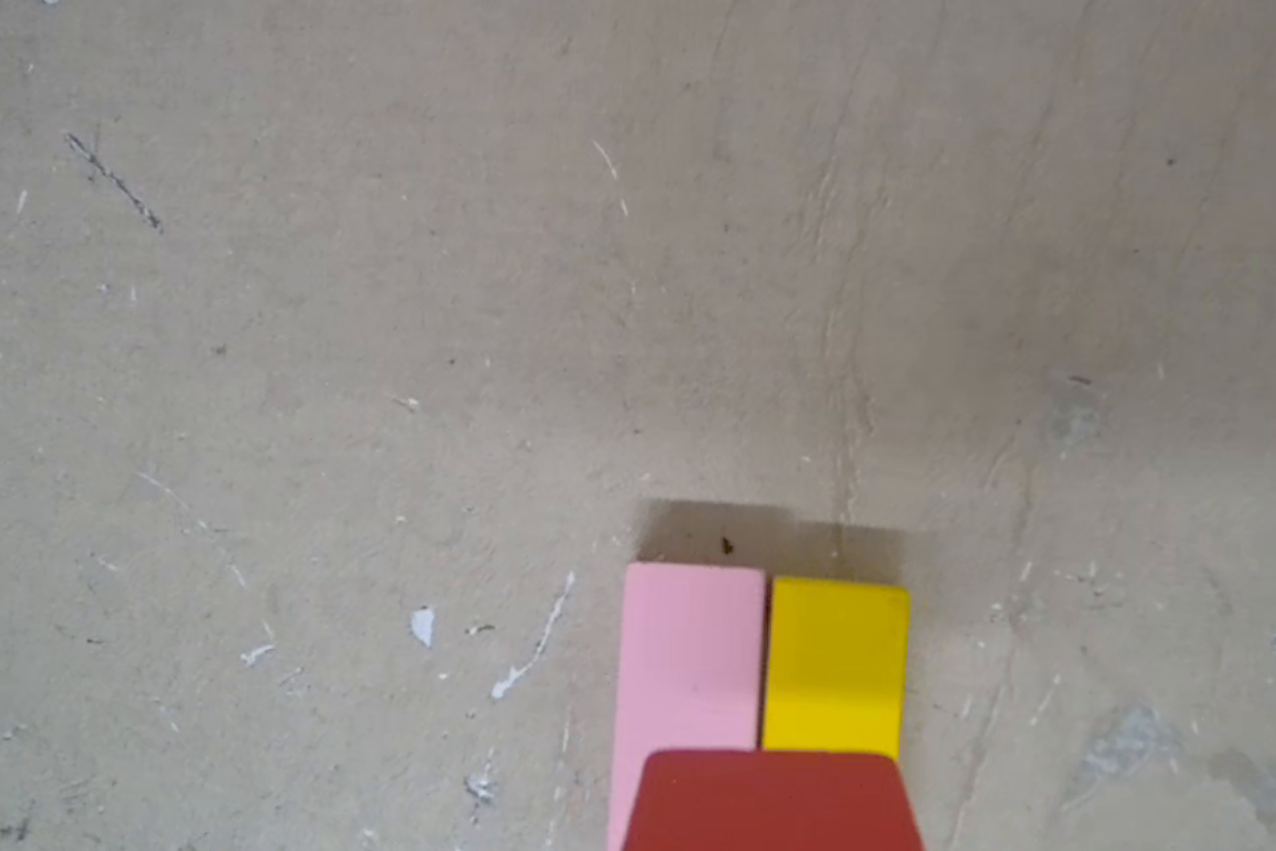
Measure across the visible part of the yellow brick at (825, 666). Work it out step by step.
True size ≈ 2.9 cm
Edge pixels: (765, 662), (905, 672)
Size in the image = √((905 − 765)² + (672 − 662)²) = 140 px
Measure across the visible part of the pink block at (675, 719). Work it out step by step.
True size ≈ 2.9 cm
Edge pixels: (616, 715), (758, 725)
Size in the image = √((758 − 616)² + (725 − 715)²) = 142 px
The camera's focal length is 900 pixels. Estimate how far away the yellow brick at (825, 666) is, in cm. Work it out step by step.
Depth = focal length × true size / size in the image = 900 × 2.9 / 140 = 18.6 cm
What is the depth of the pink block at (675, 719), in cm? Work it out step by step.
Depth = focal length × true size / size in the image = 900 × 2.9 / 142 = 18.4 cm
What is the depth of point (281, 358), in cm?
20.4
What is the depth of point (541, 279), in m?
0.21
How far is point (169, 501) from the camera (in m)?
0.20
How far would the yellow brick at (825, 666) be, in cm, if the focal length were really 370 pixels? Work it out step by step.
Depth = focal length × true size / size in the image = 370 × 2.9 / 140 = 7.7 cm
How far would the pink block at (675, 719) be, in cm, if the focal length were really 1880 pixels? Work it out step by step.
Depth = focal length × true size / size in the image = 1880 × 2.9 / 142 = 38.4 cm
